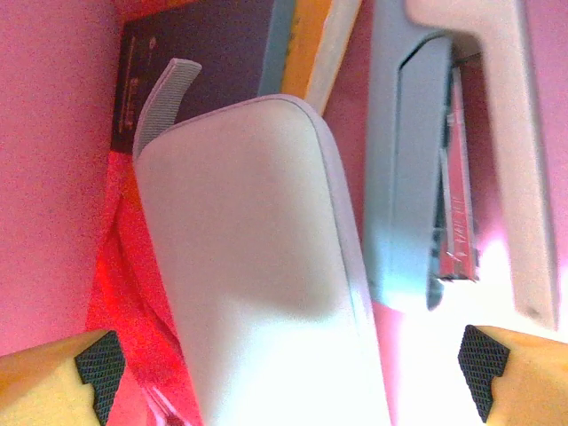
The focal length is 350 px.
* **the pale case near (267, 265) distance from viewpoint:** 13 centimeters
* **pixel (46, 380) distance from viewpoint:** 7 centimeters
* **pixel (415, 354) distance from viewpoint:** 18 centimeters
* **pixel (548, 404) distance from viewpoint:** 6 centimeters
